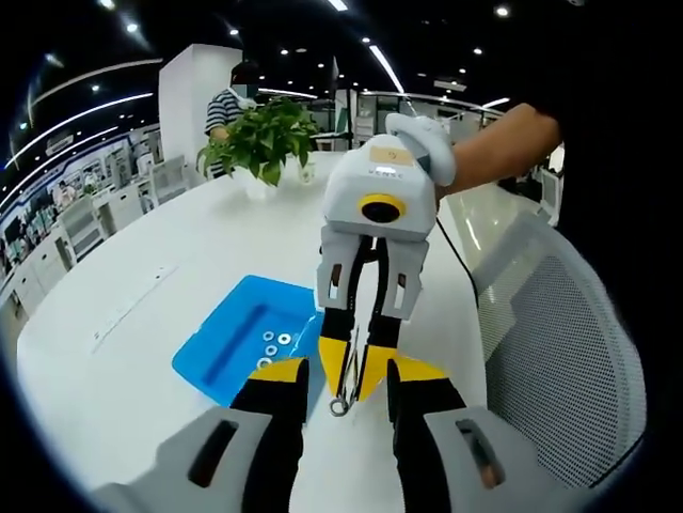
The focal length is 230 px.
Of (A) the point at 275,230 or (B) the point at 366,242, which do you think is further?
(A) the point at 275,230

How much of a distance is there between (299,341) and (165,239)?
0.556 metres

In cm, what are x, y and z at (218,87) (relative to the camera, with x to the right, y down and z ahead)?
(-182.3, -242.6, 213.3)

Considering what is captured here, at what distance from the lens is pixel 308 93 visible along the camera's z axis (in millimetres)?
4524

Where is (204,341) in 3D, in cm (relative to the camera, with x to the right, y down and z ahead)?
(-16.3, 9.7, 21.0)

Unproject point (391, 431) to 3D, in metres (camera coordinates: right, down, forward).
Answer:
(0.044, 0.171, 0.169)

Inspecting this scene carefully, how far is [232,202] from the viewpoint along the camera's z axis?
70.2 cm

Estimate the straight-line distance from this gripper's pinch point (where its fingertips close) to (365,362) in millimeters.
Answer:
36

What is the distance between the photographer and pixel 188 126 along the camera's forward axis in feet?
6.775

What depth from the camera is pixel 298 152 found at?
0.621 metres

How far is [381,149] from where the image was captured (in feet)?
0.393

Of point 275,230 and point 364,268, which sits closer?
point 364,268

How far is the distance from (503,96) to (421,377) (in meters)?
6.567

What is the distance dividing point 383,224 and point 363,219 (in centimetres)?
1.5

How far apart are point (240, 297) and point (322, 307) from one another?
0.545ft

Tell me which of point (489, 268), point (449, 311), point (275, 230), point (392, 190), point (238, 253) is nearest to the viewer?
point (392, 190)

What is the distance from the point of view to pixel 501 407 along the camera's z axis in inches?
7.07

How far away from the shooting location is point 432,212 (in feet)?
0.429

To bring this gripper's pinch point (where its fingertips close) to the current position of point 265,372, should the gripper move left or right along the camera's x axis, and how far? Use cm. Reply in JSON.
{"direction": "left", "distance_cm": 3.9}

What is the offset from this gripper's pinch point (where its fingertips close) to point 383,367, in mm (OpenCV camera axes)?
(23, 19, 29)

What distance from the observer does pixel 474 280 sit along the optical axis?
0.375 m

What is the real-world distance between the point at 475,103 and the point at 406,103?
77.85 inches

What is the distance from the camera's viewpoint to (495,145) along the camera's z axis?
0.647 feet

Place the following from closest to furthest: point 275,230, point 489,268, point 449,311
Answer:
point 449,311 < point 489,268 < point 275,230

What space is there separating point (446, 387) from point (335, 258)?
12.0 cm

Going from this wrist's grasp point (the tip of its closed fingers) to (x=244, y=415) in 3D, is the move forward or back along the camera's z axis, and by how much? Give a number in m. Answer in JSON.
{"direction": "back", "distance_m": 0.064}

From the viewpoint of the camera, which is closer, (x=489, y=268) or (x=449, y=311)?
(x=449, y=311)
